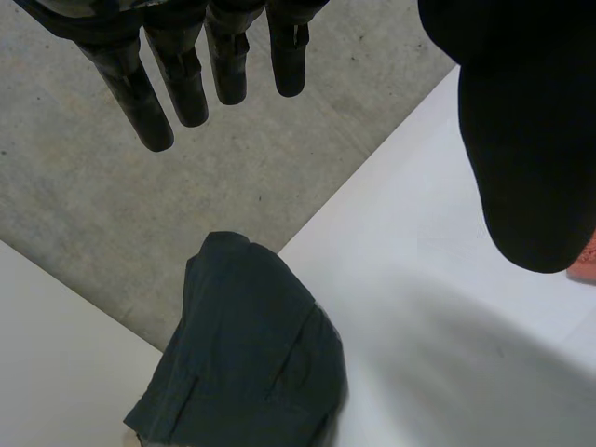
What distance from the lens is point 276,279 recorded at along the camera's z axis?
0.369 meters

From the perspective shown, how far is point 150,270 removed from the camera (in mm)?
697

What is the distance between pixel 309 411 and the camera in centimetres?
26.6

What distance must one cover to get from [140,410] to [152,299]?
10.80 inches

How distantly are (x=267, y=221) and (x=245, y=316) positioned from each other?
1.289 ft

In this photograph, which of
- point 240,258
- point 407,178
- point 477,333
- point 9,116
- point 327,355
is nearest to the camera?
point 477,333

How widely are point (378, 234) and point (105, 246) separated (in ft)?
1.662

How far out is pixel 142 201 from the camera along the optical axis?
0.667 metres

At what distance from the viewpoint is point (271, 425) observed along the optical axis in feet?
0.858

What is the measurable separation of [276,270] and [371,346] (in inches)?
4.90

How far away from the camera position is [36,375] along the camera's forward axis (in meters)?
0.501

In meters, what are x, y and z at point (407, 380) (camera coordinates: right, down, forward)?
(0.078, 0.111, 0.263)

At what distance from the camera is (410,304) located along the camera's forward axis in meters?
0.318

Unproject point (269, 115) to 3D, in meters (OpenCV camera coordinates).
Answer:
(-0.054, -0.204, 0.673)

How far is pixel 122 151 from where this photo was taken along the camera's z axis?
2.106ft

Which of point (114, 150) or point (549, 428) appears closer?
point (549, 428)

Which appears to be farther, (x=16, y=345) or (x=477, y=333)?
(x=16, y=345)

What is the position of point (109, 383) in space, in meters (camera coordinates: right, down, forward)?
(-0.304, 0.252, 0.582)

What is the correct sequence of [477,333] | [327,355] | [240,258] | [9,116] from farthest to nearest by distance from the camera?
[9,116]
[240,258]
[327,355]
[477,333]

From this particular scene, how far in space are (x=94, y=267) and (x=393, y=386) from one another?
61.1cm

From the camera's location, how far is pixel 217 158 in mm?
673

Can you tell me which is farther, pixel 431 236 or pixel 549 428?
pixel 431 236

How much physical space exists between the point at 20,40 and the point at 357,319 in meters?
0.671
